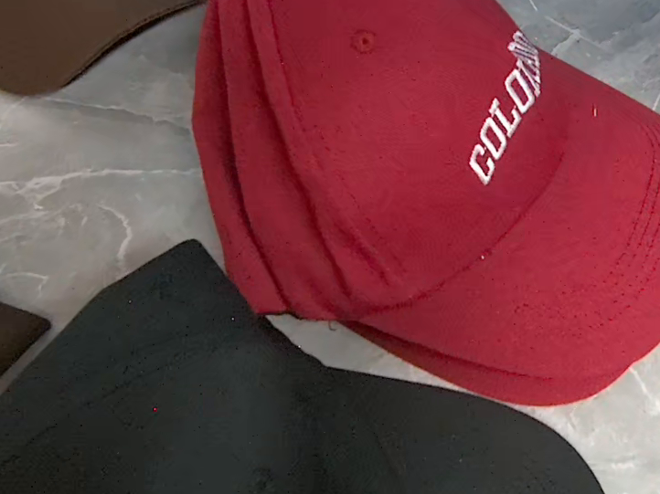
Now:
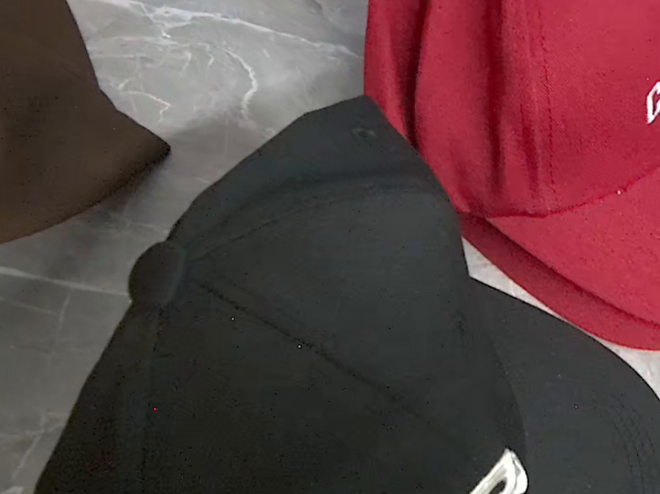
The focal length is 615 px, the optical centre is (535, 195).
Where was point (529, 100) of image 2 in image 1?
[344, 203]
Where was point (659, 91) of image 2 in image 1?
[483, 151]
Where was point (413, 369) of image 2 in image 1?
out of view
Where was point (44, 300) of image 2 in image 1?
out of view
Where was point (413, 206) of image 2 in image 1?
[200, 369]
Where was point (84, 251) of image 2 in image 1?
out of view
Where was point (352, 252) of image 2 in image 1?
[124, 444]
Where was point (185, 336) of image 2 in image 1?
out of view
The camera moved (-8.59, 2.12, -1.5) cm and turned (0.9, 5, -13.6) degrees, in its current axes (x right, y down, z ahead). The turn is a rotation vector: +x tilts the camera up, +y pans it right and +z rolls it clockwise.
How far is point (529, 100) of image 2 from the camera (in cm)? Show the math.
In image 1: (344, 203)
Lens distortion: small, but non-square pixels can throw off triangulation
Estimated depth ≈ 23.4 cm
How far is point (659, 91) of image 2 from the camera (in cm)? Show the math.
In image 1: (483, 151)
Lens distortion: small, but non-square pixels can throw off triangulation
Estimated depth ≈ 25.5 cm
